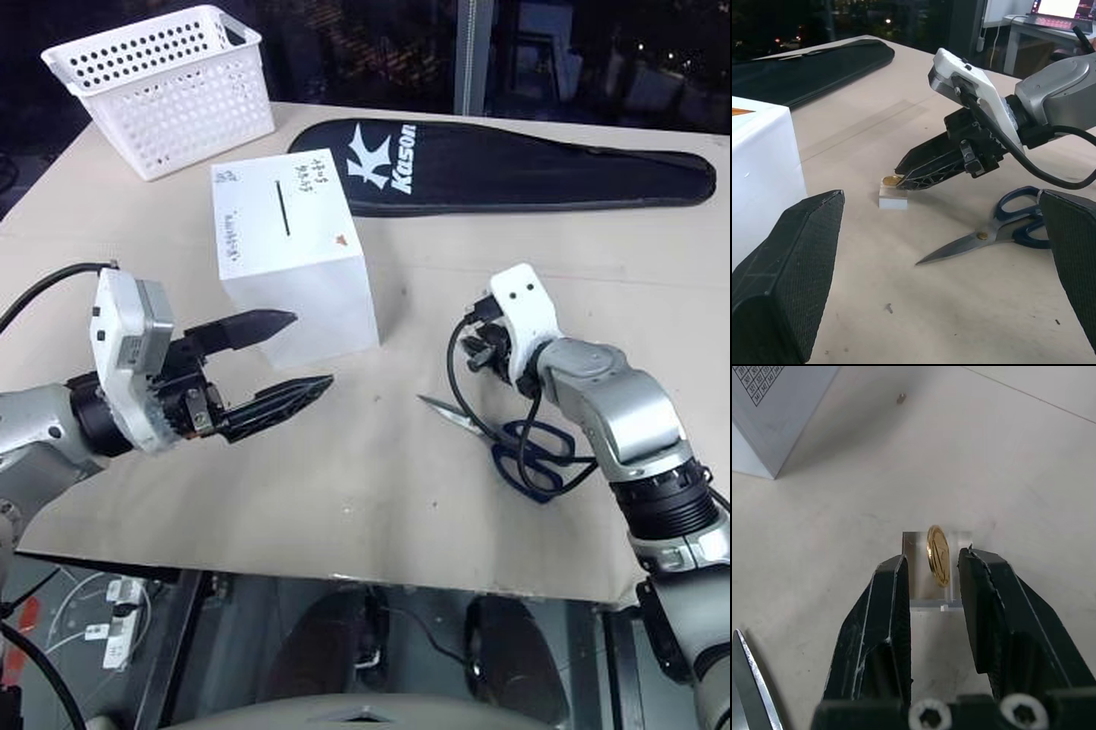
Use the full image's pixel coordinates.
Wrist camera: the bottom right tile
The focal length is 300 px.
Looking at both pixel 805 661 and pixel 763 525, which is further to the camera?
pixel 763 525

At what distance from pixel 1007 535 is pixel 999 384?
10.6 cm

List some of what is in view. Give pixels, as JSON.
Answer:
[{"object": "small clear plastic block", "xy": [934, 592]}]

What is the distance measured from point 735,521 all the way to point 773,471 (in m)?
0.03

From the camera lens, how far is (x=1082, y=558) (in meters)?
0.13

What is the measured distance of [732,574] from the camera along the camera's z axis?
0.13 metres

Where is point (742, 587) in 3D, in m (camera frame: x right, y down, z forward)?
(-0.073, 0.017, 0.124)

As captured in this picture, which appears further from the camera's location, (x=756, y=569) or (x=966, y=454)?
(x=966, y=454)

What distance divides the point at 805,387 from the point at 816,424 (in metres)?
0.02

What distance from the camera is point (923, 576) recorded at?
11.1 centimetres

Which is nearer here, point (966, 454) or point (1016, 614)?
point (1016, 614)

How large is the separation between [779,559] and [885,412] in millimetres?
103

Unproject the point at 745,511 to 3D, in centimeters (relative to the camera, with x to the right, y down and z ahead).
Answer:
(-8.2, -1.8, 14.1)

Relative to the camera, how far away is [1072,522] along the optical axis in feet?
0.46

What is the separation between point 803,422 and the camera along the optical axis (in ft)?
0.54

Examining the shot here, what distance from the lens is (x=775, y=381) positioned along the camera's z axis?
133 mm

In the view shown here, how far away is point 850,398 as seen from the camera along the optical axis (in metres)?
0.18

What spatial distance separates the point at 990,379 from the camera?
7.27 inches
